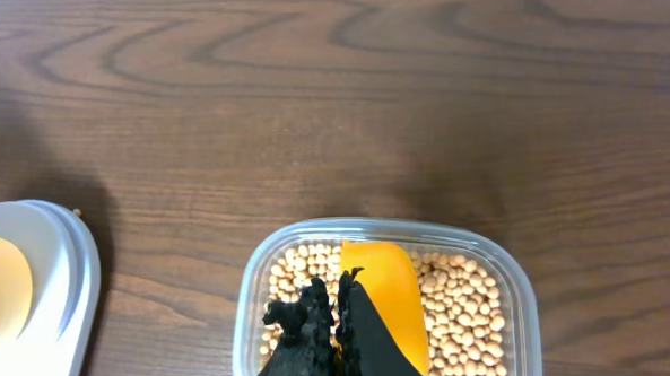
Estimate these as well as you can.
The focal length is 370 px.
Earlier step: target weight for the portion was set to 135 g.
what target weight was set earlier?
The target weight was set to 135 g.
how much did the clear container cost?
I can't tell its price from the photo.
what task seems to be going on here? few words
Scooping small round beans
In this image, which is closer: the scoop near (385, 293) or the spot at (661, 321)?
The scoop near (385, 293).
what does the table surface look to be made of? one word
Wood
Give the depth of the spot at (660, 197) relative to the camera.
263 mm.
